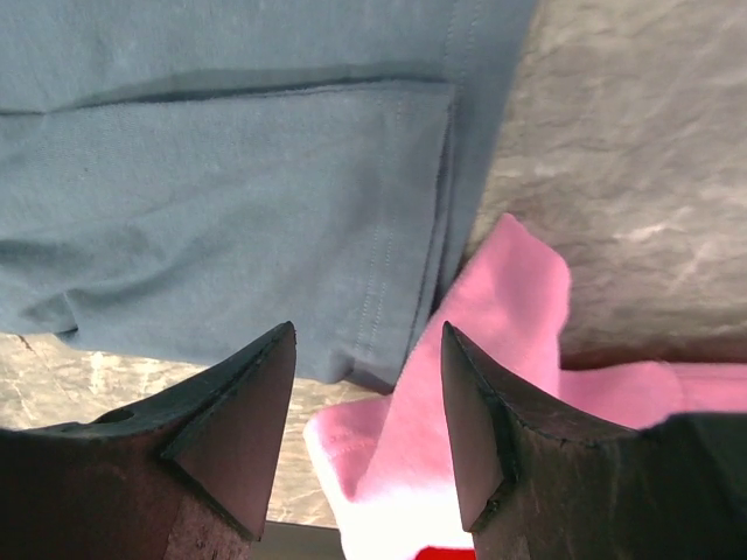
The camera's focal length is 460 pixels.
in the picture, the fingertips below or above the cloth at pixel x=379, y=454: above
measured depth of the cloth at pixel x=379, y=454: 18 cm
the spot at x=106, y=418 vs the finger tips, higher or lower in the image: lower
